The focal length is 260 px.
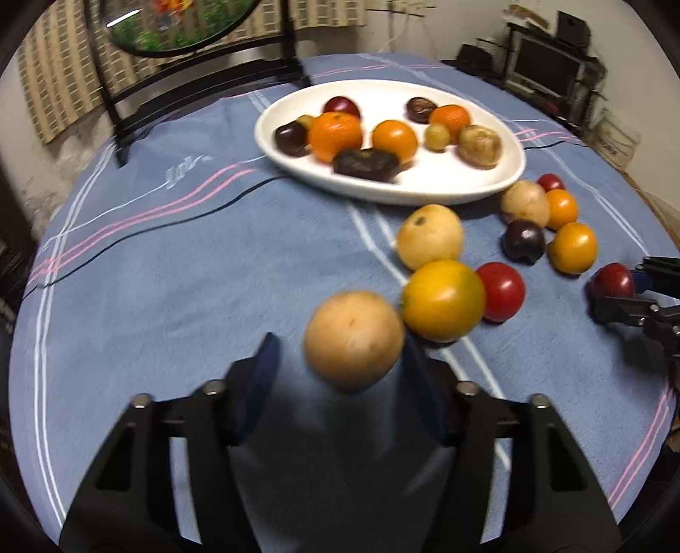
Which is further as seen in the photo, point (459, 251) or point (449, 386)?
point (459, 251)

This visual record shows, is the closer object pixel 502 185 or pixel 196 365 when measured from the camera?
pixel 196 365

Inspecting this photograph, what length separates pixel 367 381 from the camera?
0.319 feet

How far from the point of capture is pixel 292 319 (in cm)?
13.1

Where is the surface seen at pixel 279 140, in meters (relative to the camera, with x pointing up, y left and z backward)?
(0.106, 0.049, -0.193)

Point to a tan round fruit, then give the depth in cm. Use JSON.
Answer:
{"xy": [354, 339], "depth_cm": 9.7}

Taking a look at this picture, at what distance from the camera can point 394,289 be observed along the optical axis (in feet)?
0.459

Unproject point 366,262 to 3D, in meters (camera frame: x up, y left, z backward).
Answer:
(0.004, -0.016, -0.151)

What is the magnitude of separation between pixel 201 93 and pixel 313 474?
0.518 meters

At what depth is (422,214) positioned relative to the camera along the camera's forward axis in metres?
0.130

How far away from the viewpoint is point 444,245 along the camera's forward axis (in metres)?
0.122

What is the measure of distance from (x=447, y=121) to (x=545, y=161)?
155mm

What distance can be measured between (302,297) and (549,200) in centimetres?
20.5

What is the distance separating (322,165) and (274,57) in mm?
1008

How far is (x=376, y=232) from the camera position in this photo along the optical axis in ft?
0.534

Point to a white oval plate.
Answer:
[489, 179]

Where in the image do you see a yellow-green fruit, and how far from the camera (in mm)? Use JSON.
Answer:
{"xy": [443, 299], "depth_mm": 100}

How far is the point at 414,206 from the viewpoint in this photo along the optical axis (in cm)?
17.1

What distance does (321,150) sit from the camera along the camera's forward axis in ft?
0.613

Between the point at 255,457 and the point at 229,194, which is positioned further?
the point at 229,194
